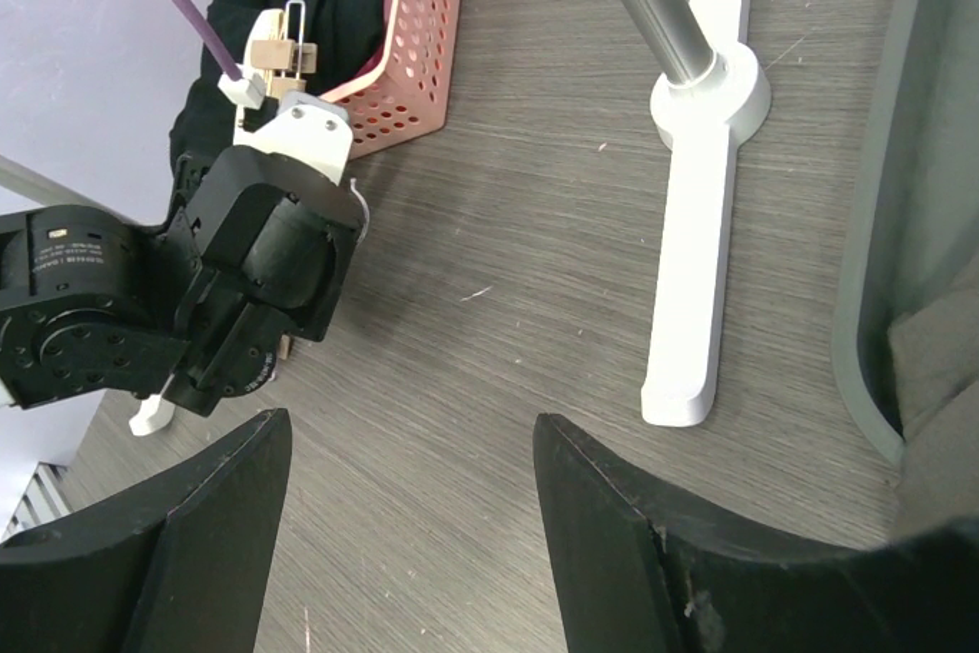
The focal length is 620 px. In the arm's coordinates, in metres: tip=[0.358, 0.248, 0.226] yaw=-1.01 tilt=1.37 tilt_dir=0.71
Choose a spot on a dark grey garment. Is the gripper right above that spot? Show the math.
Dark grey garment: at (961, 342)
Going straight down, the gripper lands at: (665, 535)
Error right in the picture ≈ 0.125 m
Error up in the picture ≈ 0.042 m
Picture right, in the arm's axes = (cos(yaw), sin(yaw)) = (cos(-1.01), sin(-1.01)) = (0.532, -0.847)
Picture up, in the arm's axes = (-sin(yaw), cos(yaw)) = (0.847, 0.532)
Move = error right · picture right + error up · picture up = 0.125 · (0.532, -0.847) + 0.042 · (0.847, 0.532) = (0.102, -0.084) m
Goal = tip + move = (0.358, 0.248) + (0.102, -0.084) = (0.460, 0.164) m
Distance to move = √(0.102² + (-0.084)²) = 0.132 m
Lined up (within 0.02 m)? 0.132 ≥ 0.02, so no
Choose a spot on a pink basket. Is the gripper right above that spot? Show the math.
Pink basket: at (395, 99)
Going straight down, the gripper lands at: (665, 535)
Error right in the picture ≈ -0.120 m
Error up in the picture ≈ 0.314 m
Picture right, in the arm's axes = (cos(yaw), sin(yaw)) = (cos(-1.01), sin(-1.01)) = (0.532, -0.847)
Picture up, in the arm's axes = (-sin(yaw), cos(yaw)) = (0.847, 0.532)
Move = error right · picture right + error up · picture up = -0.120 · (0.532, -0.847) + 0.314 · (0.847, 0.532) = (0.202, 0.269) m
Goal = tip + move = (0.358, 0.248) + (0.202, 0.269) = (0.560, 0.517) m
Distance to move = √(0.202² + 0.269²) = 0.336 m
Lined up (within 0.02 m)? 0.336 ≥ 0.02, so no
